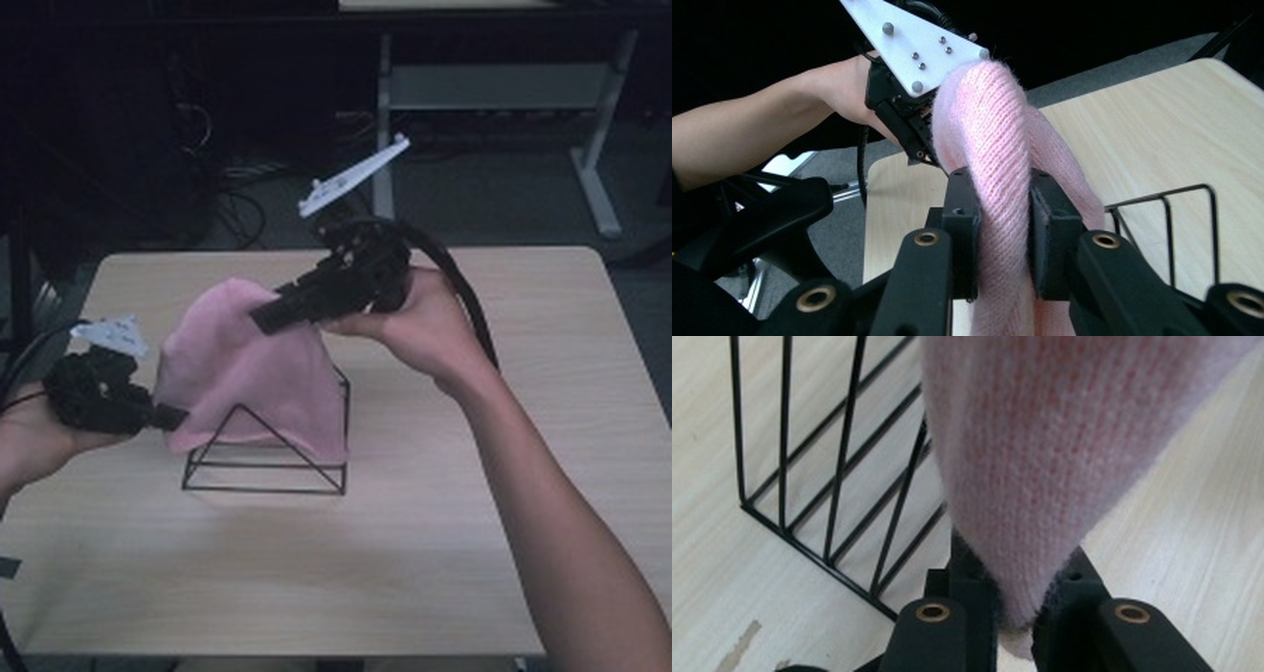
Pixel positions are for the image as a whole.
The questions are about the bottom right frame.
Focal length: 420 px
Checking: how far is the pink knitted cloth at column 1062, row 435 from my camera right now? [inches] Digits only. 2.4
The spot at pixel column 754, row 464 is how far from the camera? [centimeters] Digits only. 26.0
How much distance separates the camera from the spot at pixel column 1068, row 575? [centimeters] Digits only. 8.3
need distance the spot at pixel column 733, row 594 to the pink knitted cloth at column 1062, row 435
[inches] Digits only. 9.1
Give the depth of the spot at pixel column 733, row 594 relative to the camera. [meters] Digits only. 0.230
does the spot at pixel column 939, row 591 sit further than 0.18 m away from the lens No.
